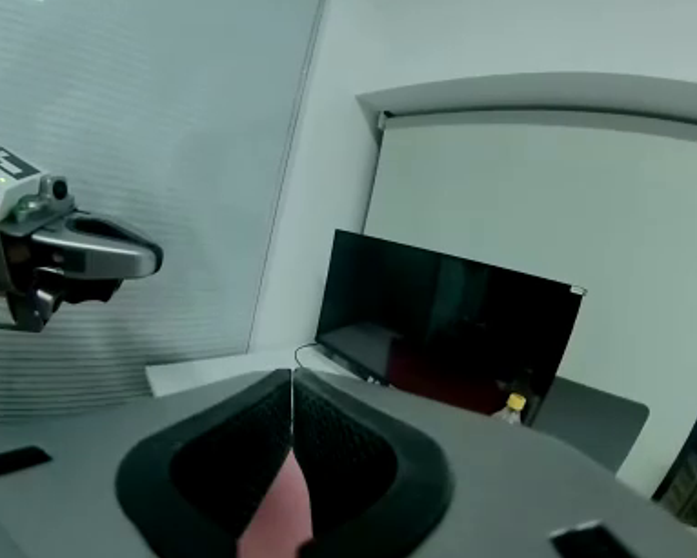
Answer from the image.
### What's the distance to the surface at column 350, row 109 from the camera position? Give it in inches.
38.8

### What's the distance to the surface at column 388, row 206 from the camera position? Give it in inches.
43.4

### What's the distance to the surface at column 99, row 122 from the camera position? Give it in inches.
15.1

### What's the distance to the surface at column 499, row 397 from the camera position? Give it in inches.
22.0

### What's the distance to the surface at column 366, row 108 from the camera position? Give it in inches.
41.8

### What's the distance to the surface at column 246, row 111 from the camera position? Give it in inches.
26.0

